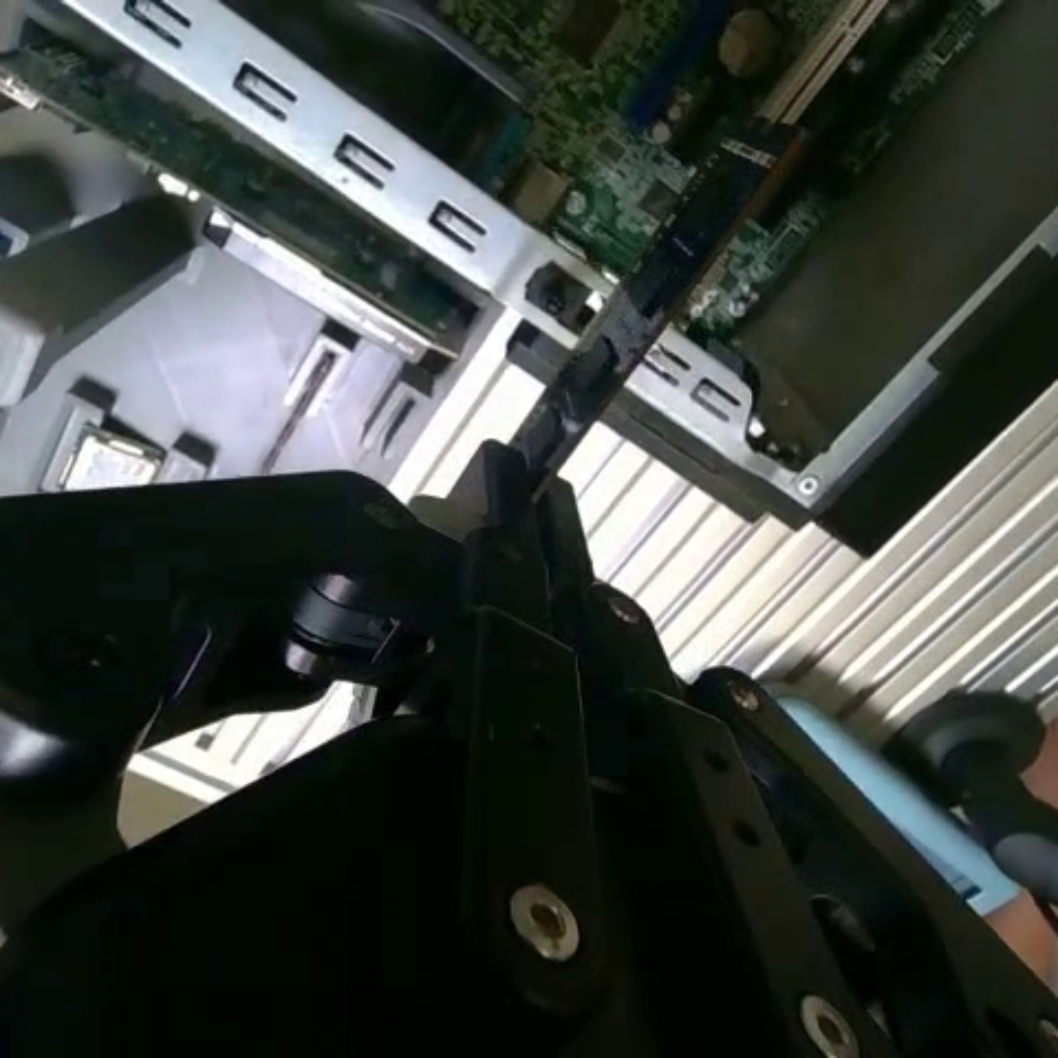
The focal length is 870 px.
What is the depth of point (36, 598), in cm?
7.4
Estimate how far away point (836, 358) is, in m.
0.277
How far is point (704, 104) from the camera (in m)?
0.307
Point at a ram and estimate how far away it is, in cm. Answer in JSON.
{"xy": [653, 276], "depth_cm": 14.0}
